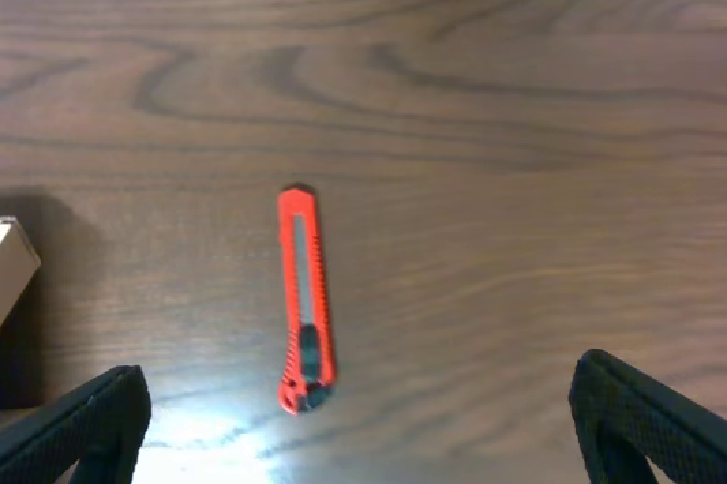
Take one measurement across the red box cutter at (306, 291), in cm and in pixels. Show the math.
Physical span ~ 14.8 cm
Opposite edges: (306, 190), (306, 411)
Span in the image = 411 - 190 = 221 px
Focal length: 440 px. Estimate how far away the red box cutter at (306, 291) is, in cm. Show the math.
Distance from the camera = focal length * physical span / span in the image = 440 * 14.8 / 221 = 29.5 cm
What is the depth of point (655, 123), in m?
0.309
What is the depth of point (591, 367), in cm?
8.8
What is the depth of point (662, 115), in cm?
30.9
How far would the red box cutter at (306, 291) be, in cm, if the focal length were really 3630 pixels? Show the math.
Distance from the camera = focal length * physical span / span in the image = 3630 * 14.8 / 221 = 243.1 cm
